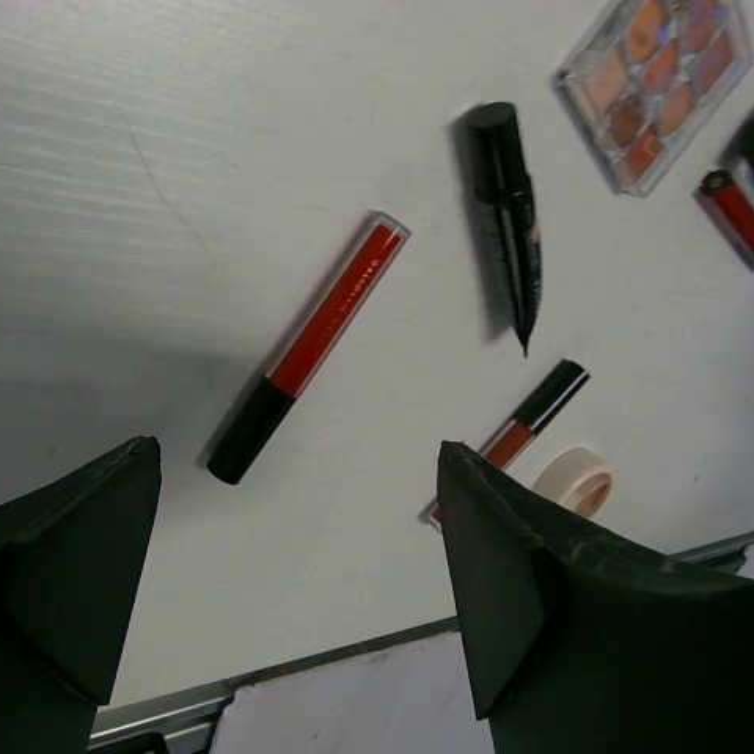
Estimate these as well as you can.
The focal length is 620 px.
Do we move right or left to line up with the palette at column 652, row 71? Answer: right
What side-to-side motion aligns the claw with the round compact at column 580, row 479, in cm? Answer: right: 14.6 cm
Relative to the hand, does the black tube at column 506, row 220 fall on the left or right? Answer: right
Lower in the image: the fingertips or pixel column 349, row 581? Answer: pixel column 349, row 581
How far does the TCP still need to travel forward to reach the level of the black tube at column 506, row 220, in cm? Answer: around 9.3 cm
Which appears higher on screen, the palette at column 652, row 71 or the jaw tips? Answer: the palette at column 652, row 71
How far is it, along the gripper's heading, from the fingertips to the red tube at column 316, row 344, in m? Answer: around 0.058 m
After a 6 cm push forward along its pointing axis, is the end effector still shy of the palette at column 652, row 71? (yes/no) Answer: yes
